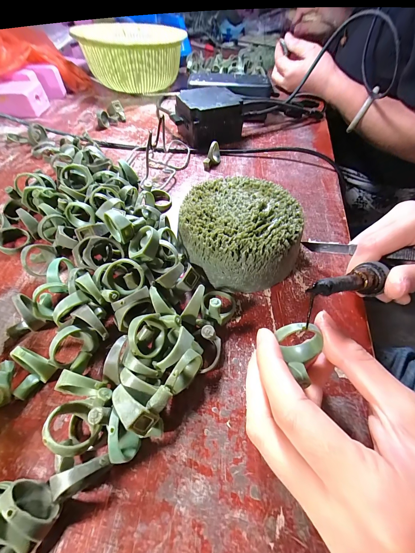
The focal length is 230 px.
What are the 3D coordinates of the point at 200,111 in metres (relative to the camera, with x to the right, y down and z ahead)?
(-0.009, -0.211, 0.296)

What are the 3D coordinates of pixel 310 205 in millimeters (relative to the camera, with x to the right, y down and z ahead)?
(116, -80, 260)

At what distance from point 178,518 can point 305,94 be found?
524mm

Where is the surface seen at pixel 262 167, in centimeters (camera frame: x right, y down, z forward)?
(7.3, -14.3, 30.4)

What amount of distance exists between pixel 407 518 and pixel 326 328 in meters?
0.069

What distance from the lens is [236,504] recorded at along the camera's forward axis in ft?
0.384

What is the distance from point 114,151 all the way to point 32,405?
0.316 metres

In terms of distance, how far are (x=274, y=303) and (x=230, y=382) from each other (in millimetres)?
71

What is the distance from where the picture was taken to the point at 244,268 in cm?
17.2

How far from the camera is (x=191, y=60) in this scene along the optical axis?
528mm

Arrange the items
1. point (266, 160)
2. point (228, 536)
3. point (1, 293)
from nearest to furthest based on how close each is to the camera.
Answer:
point (228, 536) → point (1, 293) → point (266, 160)

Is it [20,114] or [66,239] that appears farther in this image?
[20,114]

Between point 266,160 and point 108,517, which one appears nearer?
point 108,517

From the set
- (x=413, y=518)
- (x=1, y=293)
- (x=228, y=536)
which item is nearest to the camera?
(x=413, y=518)

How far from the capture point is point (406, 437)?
90mm

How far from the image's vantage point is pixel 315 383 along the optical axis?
130 mm

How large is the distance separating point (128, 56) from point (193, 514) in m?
0.556

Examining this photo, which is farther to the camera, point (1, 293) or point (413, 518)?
point (1, 293)

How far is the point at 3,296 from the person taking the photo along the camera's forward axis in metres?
0.187

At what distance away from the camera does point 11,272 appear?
202mm

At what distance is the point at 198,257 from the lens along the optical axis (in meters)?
0.182

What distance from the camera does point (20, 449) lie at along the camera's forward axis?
129mm

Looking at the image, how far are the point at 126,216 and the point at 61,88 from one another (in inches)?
16.29
